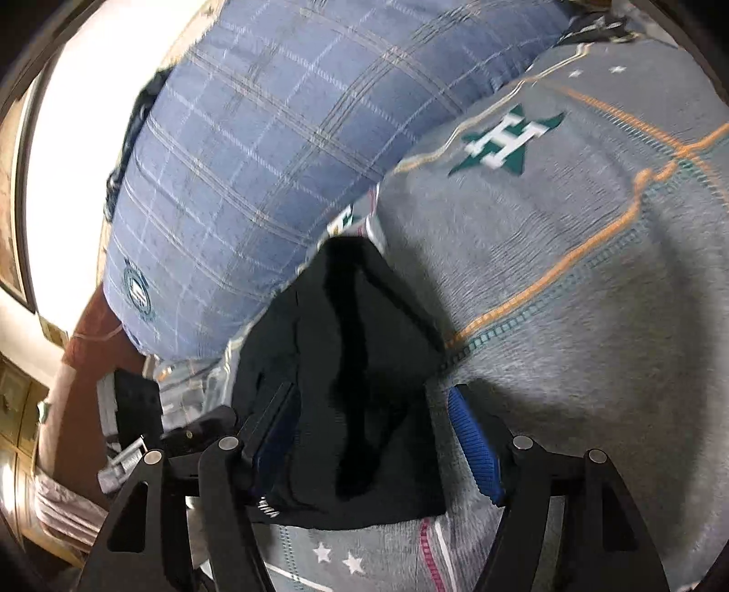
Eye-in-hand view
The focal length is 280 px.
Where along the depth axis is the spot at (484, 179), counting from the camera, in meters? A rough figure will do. ~0.17 m
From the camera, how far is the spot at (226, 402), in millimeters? ~427 mm
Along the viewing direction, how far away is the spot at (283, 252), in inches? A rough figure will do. ~18 in
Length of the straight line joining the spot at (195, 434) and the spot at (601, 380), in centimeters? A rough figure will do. ~24 cm
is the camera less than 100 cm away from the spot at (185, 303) yes
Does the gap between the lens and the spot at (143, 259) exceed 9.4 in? yes
